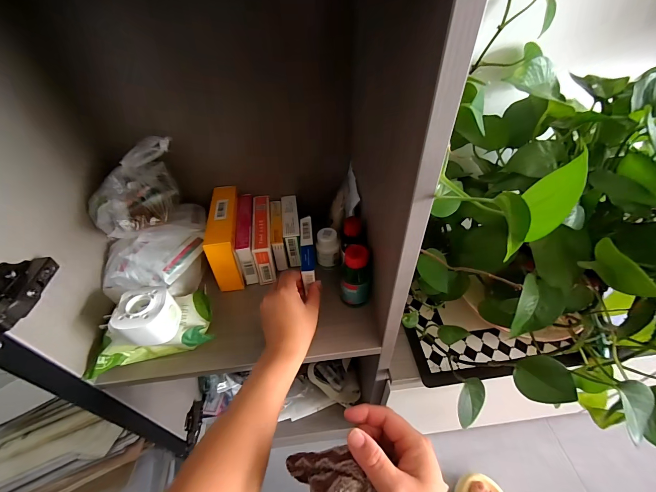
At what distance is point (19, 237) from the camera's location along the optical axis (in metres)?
0.29

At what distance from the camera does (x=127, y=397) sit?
1.399 ft

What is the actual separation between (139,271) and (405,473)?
377mm

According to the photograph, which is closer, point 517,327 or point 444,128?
point 444,128

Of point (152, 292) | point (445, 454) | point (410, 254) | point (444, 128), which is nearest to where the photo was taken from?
point (444, 128)

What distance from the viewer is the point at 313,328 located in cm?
36.0

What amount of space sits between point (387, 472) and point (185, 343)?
10.48 inches

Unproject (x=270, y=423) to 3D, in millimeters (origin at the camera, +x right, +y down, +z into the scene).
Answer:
(-58, 179, 292)

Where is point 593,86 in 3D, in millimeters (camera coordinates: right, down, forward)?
(314, -189, 343)

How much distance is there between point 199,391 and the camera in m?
0.65

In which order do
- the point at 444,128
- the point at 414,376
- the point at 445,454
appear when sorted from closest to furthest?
1. the point at 444,128
2. the point at 414,376
3. the point at 445,454

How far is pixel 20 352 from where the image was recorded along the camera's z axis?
0.28m

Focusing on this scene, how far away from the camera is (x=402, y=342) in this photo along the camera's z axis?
0.46 metres

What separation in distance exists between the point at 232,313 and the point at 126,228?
0.19 meters

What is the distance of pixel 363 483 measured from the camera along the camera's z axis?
9.19 inches

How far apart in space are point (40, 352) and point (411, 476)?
374 millimetres

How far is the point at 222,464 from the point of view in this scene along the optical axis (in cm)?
25.2

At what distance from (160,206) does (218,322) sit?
7.52 inches

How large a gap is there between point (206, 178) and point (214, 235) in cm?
14.4

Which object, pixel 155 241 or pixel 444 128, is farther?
pixel 155 241

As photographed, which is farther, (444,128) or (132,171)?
(132,171)

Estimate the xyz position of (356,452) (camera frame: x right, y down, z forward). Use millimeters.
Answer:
(23, 170, 238)

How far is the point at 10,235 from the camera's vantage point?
28.2 cm
